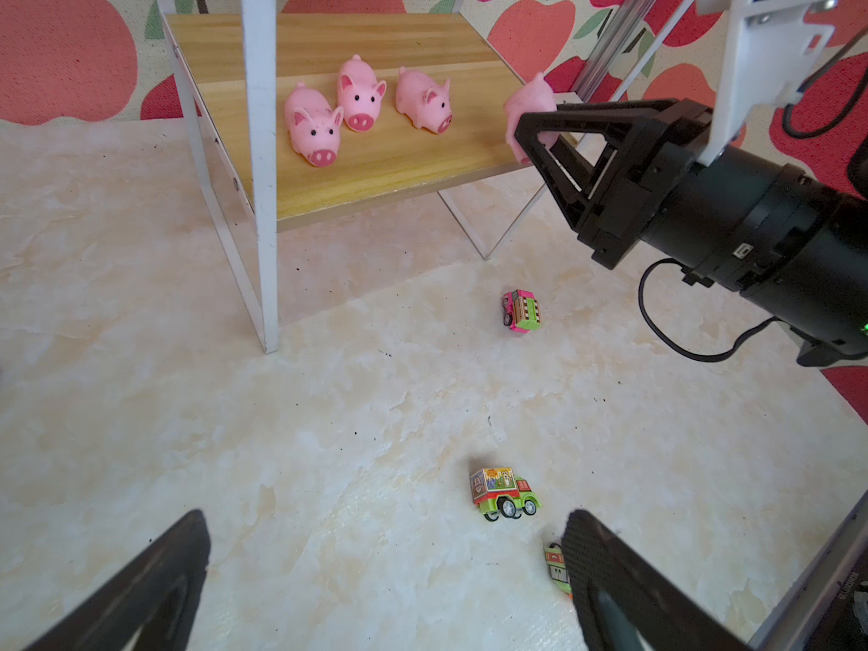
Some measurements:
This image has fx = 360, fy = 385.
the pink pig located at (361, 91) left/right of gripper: left
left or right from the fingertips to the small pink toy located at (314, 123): left
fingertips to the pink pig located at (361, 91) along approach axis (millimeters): 222
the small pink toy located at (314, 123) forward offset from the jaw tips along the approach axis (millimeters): 184
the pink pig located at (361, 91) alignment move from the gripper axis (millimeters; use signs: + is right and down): [-14, -105]
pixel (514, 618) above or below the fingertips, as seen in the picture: below
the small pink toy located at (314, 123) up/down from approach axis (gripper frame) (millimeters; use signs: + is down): -87
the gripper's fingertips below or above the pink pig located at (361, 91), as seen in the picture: below
